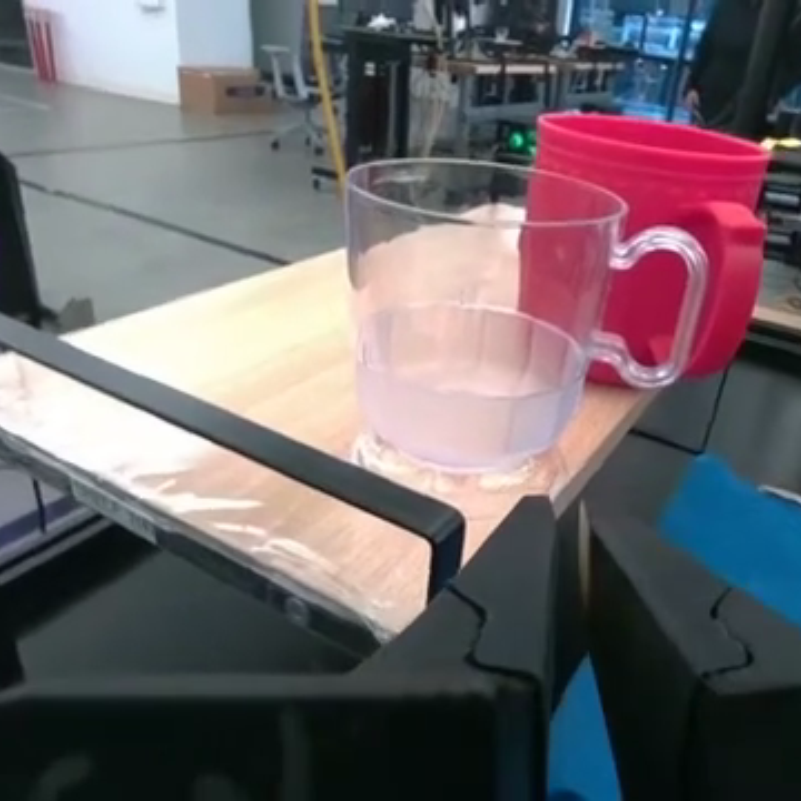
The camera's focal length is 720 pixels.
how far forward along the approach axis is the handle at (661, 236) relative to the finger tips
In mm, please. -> 95 mm from the fingertips.
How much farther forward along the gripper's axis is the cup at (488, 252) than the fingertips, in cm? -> Around 6.8 cm forward.
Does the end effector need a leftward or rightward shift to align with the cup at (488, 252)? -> My answer: left.
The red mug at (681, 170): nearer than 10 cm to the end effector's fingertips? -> no
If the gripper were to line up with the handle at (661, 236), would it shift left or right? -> Should be right.
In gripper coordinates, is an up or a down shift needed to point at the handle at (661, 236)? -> To aim directly at the handle at (661, 236), the end effector must shift, in its own frame, up.
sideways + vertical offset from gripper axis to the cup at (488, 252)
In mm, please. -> To line the gripper up with the cup at (488, 252) in its own frame, it should move 13 mm left and 33 mm up.
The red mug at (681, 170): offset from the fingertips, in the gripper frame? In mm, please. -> You'd move 47 mm right, 48 mm up and 147 mm forward.
